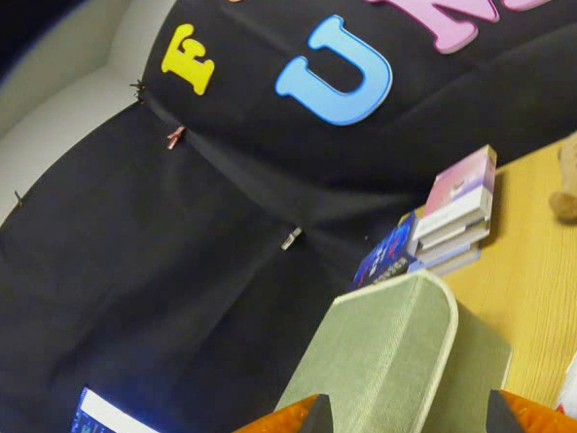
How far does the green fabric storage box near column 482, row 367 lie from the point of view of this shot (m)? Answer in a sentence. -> The camera's distance to the green fabric storage box near column 482, row 367 comes out to 0.248m.
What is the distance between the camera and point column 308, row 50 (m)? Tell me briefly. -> The scene depth at point column 308, row 50 is 0.834m.
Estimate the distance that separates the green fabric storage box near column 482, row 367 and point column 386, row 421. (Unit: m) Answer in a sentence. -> The distance of the green fabric storage box near column 482, row 367 from point column 386, row 421 is about 0.139m.
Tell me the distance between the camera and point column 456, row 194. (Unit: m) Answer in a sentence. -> Along the camera's viewing axis, point column 456, row 194 is 0.554m out.
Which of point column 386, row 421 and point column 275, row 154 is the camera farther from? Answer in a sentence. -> From the camera's viewpoint, the farther of point column 386, row 421 and point column 275, row 154 is point column 275, row 154.
